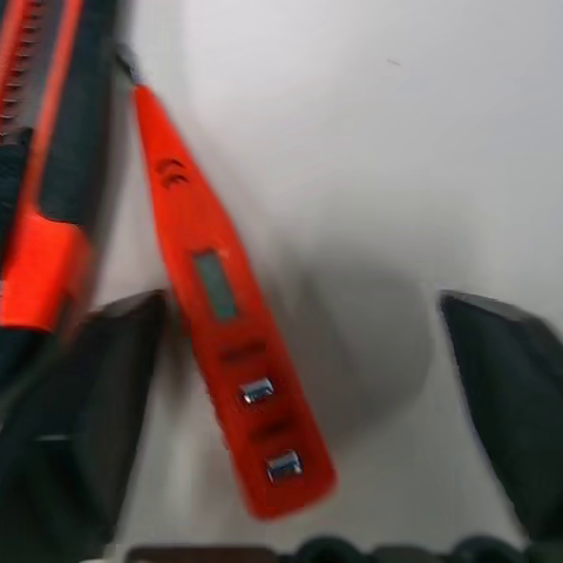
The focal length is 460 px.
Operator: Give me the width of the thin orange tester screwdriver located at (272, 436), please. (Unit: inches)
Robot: 0.7in.
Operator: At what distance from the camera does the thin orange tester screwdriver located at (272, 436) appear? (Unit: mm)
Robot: 86mm.
